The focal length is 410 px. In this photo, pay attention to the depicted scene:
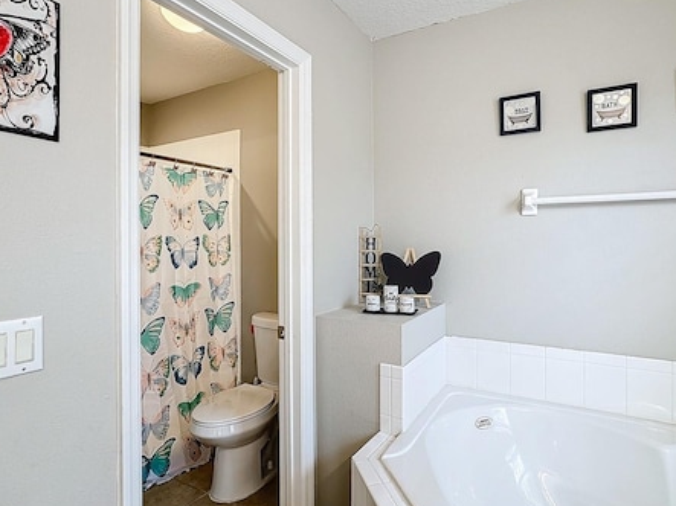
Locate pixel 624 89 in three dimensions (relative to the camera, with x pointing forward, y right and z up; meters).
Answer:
(1.62, 1.18, 0.68)

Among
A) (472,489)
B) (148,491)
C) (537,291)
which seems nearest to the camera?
(472,489)

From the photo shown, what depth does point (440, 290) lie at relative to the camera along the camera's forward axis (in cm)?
208

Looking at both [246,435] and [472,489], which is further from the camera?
[246,435]

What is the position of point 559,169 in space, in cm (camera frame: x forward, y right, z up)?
(177, 98, 37)

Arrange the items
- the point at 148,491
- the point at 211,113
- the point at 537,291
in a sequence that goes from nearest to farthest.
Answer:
the point at 537,291 < the point at 148,491 < the point at 211,113

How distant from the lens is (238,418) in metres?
2.05

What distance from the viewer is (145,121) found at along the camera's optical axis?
3211 millimetres

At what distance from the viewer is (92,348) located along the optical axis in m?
0.95

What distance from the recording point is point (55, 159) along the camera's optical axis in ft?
2.84

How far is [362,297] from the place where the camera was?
2107 mm

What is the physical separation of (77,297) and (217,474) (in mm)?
1587

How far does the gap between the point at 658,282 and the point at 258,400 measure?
1932 millimetres

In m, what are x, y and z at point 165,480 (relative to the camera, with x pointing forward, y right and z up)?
(2.31, -0.95, -1.25)

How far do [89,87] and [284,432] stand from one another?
144 centimetres

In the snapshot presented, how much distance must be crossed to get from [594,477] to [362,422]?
90cm

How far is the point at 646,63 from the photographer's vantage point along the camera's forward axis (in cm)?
159

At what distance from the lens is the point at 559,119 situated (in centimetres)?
176

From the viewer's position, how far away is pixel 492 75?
6.20 ft

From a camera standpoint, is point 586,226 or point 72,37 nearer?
point 72,37

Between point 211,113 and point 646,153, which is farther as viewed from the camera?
point 211,113

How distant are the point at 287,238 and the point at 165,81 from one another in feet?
5.88

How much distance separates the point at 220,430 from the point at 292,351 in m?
0.66
